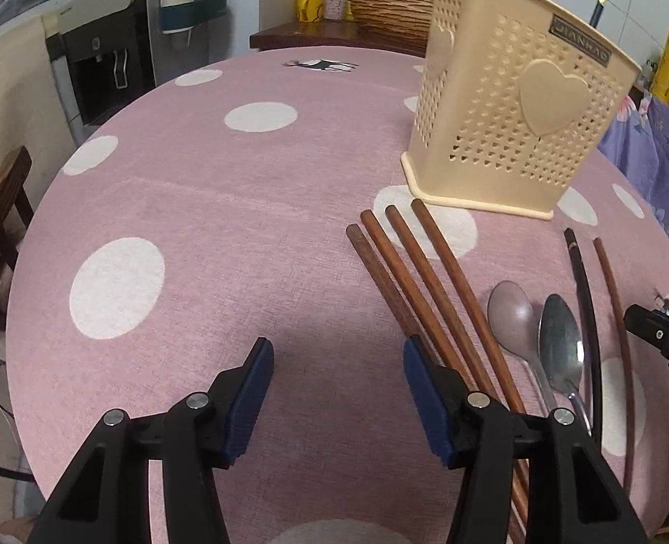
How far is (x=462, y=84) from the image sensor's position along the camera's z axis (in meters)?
0.127

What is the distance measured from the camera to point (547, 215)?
0.658 feet

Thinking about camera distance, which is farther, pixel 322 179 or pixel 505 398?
pixel 322 179

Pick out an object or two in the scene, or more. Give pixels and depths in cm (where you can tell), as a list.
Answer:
- black chopstick [585, 298]: 15.2 cm
- cream perforated utensil holder [510, 111]: 13.4 cm
- water dispenser [101, 62]
- single brown chopstick [615, 307]
- pink dotted tablecloth [220, 209]: 17.7 cm

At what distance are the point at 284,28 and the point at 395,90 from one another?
21.58 inches

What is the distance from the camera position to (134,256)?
151 millimetres

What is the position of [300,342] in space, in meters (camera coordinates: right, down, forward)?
(-0.015, 0.032, 0.132)

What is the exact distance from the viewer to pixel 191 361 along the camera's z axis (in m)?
0.121

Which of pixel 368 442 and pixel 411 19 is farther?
pixel 411 19

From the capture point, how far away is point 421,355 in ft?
0.324

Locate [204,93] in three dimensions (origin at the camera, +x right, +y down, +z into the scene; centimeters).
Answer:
(-15.7, -21.2, 29.3)

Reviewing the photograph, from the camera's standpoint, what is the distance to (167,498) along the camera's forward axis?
0.039m

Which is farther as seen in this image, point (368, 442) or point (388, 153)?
point (388, 153)

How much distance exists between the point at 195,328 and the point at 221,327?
0.043 feet

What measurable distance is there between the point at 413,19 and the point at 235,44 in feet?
1.563

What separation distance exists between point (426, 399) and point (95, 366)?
0.490 feet

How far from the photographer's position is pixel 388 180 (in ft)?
0.680

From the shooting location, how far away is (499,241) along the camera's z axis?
181 mm
